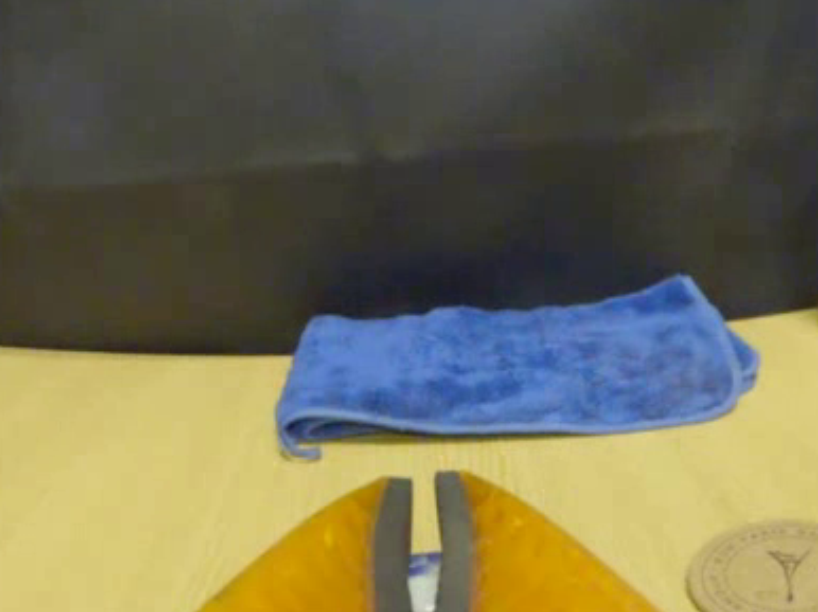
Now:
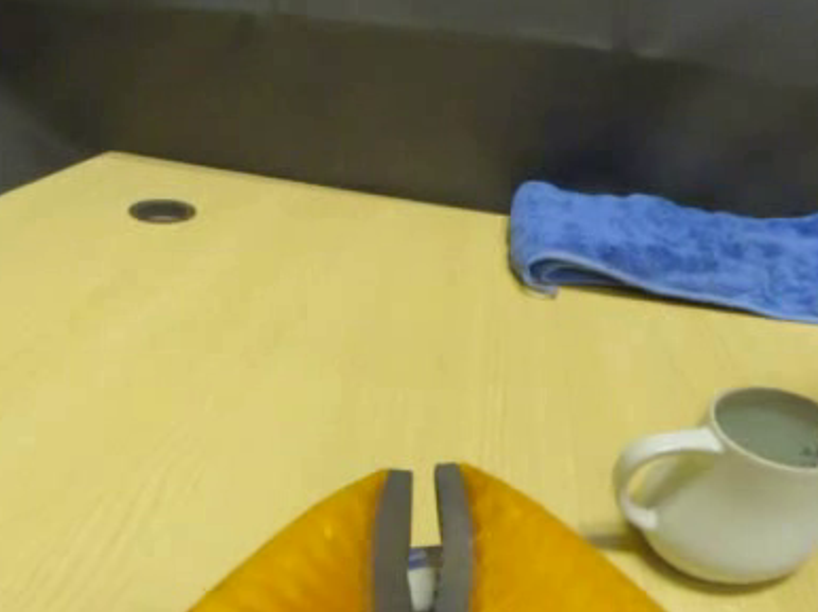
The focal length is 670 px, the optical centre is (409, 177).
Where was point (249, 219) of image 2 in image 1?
[23, 405]
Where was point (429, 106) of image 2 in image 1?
[184, 253]
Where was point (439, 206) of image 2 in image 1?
[231, 357]
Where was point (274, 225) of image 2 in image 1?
[48, 406]
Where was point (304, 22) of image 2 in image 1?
[39, 186]
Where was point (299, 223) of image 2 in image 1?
[74, 399]
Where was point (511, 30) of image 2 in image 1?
[244, 156]
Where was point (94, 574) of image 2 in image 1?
out of view
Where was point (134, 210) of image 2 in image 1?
out of view
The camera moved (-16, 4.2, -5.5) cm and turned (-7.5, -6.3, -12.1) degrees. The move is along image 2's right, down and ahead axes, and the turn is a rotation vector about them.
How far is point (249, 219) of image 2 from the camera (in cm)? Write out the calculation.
Same point in image 1: (23, 405)
Lens distortion: too large to triangulate
Estimated depth ≈ 58.4 cm
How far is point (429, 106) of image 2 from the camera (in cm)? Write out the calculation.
Same point in image 1: (184, 253)
Lens distortion: too large to triangulate
Estimated depth ≈ 64.9 cm
